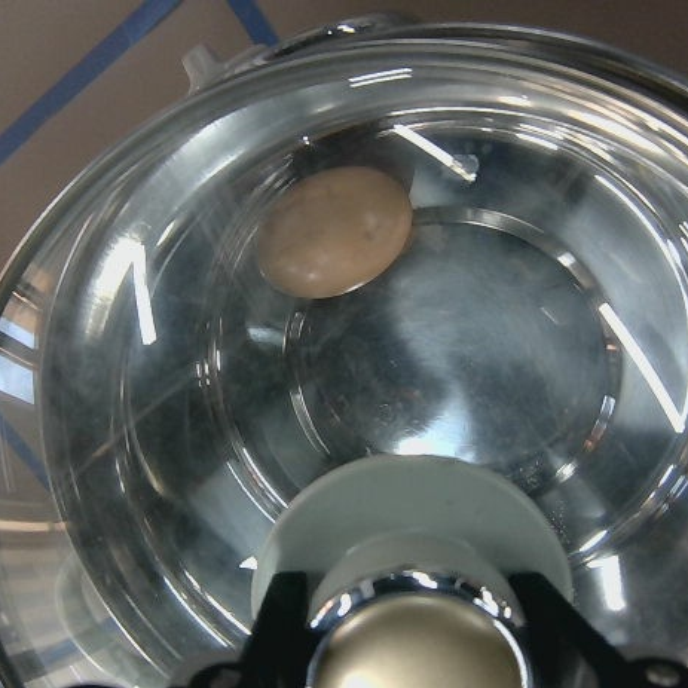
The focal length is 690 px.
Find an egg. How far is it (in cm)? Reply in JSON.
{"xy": [335, 231], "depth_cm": 23.4}
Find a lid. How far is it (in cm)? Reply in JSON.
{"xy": [593, 326], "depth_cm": 26.7}
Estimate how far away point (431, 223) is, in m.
0.264
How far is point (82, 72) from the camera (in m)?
0.306
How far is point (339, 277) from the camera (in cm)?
24.4
